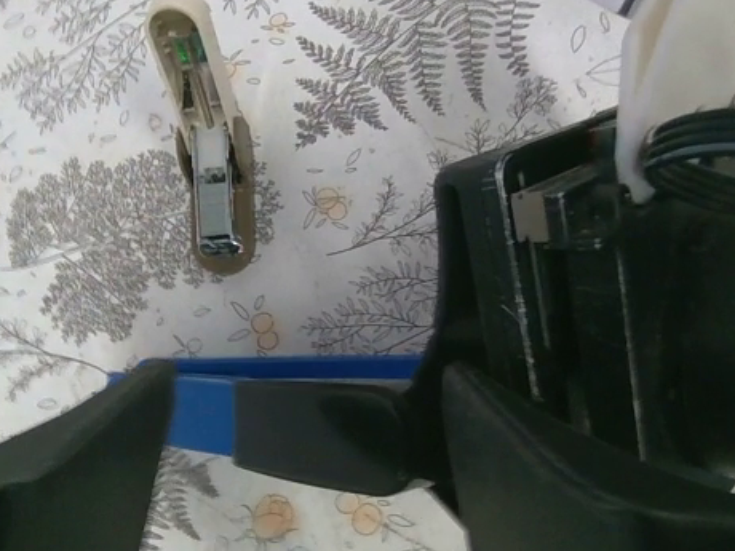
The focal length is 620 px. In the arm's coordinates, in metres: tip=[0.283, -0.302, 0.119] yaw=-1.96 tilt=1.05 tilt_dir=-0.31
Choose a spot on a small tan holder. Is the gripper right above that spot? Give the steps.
Small tan holder: at (178, 8)
Where the gripper would land: (339, 385)
Gap right in the picture ≈ -0.052 m
Gap up in the picture ≈ 0.130 m
Picture right, in the arm's axes = (cos(yaw), sin(yaw)) = (cos(-1.96), sin(-1.96)) = (-0.379, -0.925)
Picture up, in the arm's axes = (-sin(yaw), cos(yaw)) = (0.925, -0.379)
Move = gap right × picture right + gap up × picture up = -0.052 × (-0.379, -0.925) + 0.130 × (0.925, -0.379) = (0.140, -0.001) m
Goal = tip + move = (0.283, -0.302) + (0.140, -0.001) = (0.423, -0.303) m
Length of the move = √(0.140² + (-0.001)²) = 0.140 m
Lined up (within 0.02 m)? 0.140 ≥ 0.02, so no
